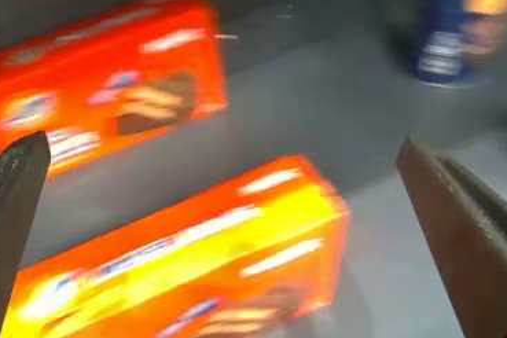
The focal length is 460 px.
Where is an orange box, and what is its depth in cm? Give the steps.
Pixel: (113, 79)
Edges: (74, 24), (120, 149)
Span in pixels = √((120 − 74)² + (149 − 24)²) = 133 px
Physical span ≈ 10.4 cm
Depth = focal length × physical span ÷ span in pixels = 460 × 10.4 ÷ 133 = 36.0 cm
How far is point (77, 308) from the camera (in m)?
0.18
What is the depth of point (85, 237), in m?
0.33
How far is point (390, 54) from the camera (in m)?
0.40
